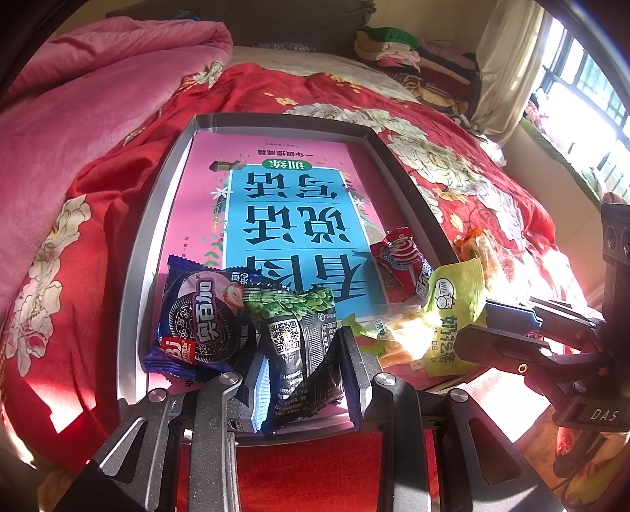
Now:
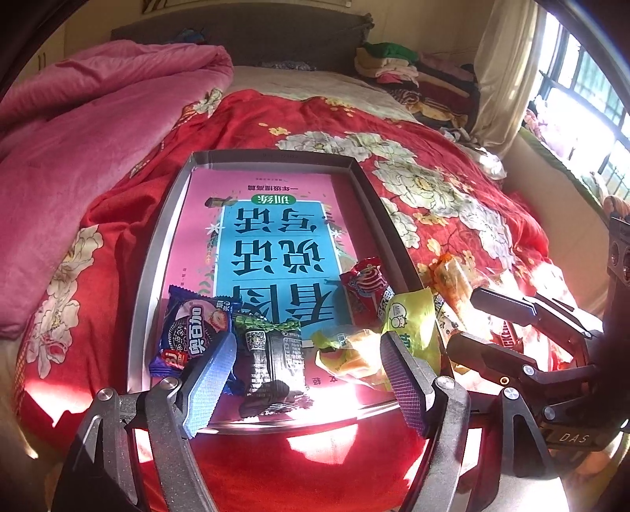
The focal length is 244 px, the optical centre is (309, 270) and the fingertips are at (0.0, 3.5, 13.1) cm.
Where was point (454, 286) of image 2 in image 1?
[485, 263]
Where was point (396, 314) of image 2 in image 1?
[443, 293]
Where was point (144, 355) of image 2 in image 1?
[138, 345]
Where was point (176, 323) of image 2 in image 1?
[179, 302]
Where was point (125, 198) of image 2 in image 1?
[118, 162]
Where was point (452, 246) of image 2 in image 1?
[473, 224]
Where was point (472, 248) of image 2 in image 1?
[491, 227]
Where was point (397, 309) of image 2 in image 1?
[444, 286]
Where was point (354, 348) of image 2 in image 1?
[394, 339]
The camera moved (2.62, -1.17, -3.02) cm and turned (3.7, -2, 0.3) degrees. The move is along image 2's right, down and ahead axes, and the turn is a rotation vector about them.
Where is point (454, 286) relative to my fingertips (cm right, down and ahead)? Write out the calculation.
Same point in image 1: (485, 263)
Lens distortion: too large to triangulate
Depth by eye ≈ 20.3 cm
Right of the camera ≈ 13.9 cm
Down from the camera ≈ 1.6 cm
Offset = (right, down, depth) − fingertips = (13.9, 1.6, 20.3) − (0.0, 3.5, 13.1) = (13.9, -1.9, 7.2) cm
Between the fingers? no
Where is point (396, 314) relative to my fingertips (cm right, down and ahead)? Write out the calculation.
Same point in image 1: (443, 293)
Lens distortion: too large to triangulate
Depth by eye ≈ 16.5 cm
Right of the camera ≈ 6.2 cm
Down from the camera ≈ 3.2 cm
Offset = (right, down, depth) − fingertips = (6.2, 3.2, 16.5) − (0.0, 3.5, 13.1) = (6.2, -0.3, 3.4) cm
Between the fingers? no
